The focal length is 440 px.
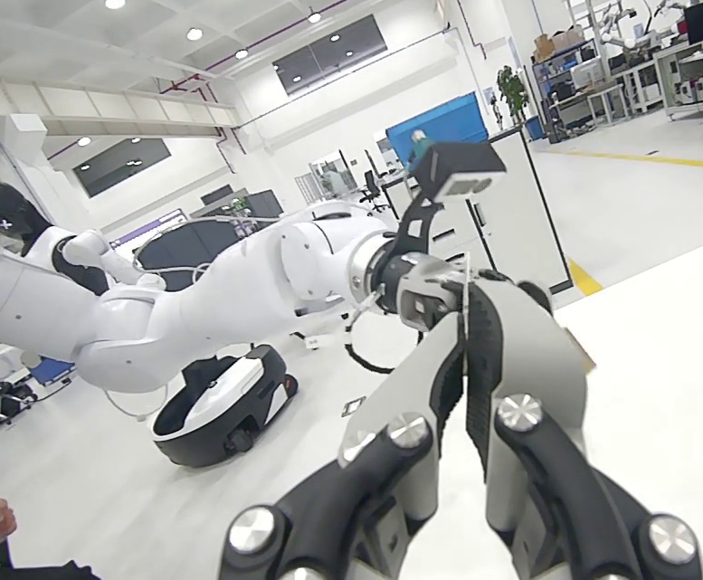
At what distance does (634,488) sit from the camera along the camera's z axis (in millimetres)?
296

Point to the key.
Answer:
[465,294]

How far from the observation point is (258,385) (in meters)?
2.588

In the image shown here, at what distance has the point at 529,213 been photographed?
6.757ft

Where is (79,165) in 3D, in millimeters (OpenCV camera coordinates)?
(-4113, -1911, 7256)

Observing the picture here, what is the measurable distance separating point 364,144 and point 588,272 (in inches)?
211.20

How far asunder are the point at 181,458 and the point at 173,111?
6.240 metres

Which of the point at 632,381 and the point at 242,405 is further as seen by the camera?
the point at 242,405

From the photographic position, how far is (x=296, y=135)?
704.4 centimetres

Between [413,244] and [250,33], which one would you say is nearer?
[413,244]

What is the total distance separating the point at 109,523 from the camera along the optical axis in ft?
8.426

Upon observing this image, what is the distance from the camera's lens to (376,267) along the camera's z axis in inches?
14.91

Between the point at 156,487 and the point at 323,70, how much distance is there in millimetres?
6285

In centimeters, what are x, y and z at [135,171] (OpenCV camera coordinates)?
(-328.9, -184.0, 727.5)

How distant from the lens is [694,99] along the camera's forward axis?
3.992m

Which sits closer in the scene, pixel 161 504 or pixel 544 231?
pixel 544 231

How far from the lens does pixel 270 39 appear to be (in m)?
6.966

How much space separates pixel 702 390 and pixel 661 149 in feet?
14.491
